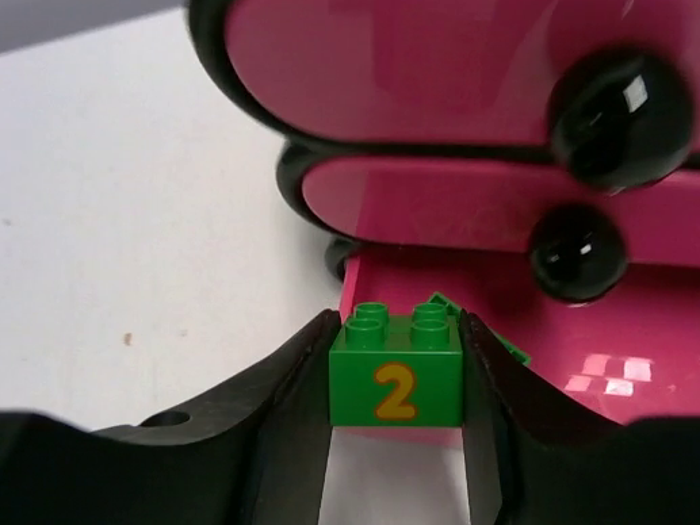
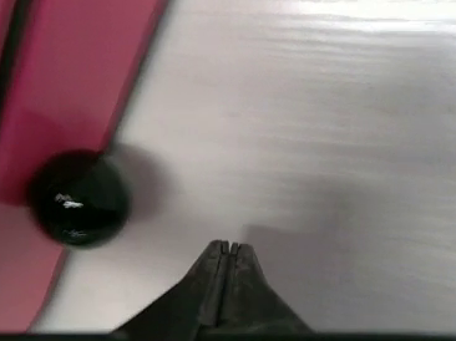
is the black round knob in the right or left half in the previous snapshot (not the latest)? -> Right.
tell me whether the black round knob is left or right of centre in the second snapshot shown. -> Left.
